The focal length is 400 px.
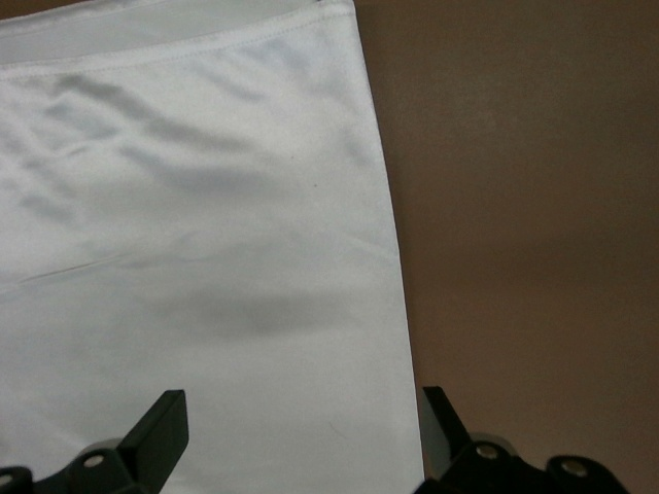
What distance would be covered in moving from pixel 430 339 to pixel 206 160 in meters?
0.211

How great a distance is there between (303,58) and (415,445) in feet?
1.002

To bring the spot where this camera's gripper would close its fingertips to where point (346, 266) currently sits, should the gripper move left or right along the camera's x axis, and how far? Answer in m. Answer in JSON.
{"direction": "right", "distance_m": 0.021}

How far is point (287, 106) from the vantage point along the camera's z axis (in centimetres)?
26.4

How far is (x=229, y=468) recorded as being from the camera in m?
0.338

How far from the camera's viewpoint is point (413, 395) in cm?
31.5

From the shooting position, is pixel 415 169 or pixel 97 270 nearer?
pixel 415 169

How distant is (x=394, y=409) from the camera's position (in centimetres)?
31.8

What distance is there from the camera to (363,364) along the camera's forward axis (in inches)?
12.20

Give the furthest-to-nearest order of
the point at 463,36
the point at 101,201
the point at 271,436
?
the point at 271,436
the point at 101,201
the point at 463,36

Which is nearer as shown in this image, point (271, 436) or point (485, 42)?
point (485, 42)

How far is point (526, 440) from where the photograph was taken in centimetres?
32.3

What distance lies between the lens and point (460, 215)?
281 mm

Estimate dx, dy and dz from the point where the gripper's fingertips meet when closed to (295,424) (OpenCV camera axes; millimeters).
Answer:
(-19, 84, 161)

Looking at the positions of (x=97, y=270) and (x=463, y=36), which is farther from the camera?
(x=97, y=270)

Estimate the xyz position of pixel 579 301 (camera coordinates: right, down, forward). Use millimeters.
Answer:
(183, 39, 292)

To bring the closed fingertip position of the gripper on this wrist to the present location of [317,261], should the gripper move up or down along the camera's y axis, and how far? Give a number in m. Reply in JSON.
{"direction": "up", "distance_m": 0.050}

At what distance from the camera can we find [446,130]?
26.7 cm

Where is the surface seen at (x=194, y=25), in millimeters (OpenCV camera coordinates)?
(-88, -143, 253)

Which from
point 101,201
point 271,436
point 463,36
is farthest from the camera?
point 271,436

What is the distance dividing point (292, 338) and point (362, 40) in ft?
0.707

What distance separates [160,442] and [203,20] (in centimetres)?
24.5

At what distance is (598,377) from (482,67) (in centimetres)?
24.9

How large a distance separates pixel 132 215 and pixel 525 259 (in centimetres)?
28.6

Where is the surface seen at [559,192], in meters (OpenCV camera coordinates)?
(0.158, -0.039, 0.274)

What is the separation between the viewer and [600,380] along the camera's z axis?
1.007 feet

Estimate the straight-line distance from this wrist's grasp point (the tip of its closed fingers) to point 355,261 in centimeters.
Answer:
13.9
